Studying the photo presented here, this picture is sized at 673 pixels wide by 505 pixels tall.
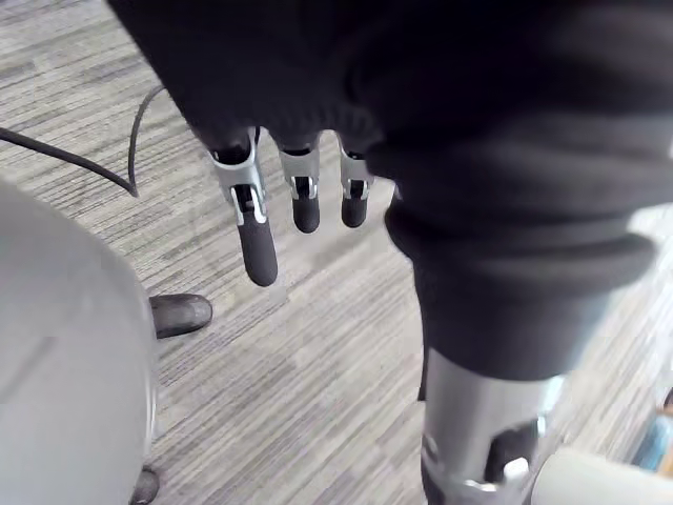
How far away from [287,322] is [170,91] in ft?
1.939

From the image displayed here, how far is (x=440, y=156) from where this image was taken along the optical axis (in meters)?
0.056

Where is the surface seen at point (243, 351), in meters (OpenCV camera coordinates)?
(-0.193, 0.170, 0.604)

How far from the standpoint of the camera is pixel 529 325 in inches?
2.41

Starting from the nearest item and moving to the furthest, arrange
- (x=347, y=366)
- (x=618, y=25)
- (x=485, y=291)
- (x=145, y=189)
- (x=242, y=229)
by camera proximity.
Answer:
(x=618, y=25), (x=485, y=291), (x=242, y=229), (x=145, y=189), (x=347, y=366)

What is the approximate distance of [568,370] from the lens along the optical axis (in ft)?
0.239

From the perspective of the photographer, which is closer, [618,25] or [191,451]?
[618,25]

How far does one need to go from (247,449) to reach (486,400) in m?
0.671

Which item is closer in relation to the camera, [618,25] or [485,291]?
[618,25]

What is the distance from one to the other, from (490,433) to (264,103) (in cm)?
9.5

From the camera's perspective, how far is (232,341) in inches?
23.37

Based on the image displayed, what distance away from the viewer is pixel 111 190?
21.70 inches

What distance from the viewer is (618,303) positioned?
1.319 meters

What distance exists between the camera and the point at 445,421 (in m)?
0.079

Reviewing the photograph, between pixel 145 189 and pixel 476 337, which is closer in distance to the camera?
pixel 476 337

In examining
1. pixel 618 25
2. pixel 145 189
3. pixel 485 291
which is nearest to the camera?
pixel 618 25

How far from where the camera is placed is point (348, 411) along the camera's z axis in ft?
2.324

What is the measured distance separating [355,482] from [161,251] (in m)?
0.646

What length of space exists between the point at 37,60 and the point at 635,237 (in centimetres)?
79.7

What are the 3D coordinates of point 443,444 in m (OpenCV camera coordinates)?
(0.025, 0.047, 0.082)

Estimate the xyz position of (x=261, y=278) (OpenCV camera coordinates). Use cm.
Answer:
(-4.3, 0.8, 16.1)

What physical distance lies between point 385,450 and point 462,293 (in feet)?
2.716

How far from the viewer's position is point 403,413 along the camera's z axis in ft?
2.565
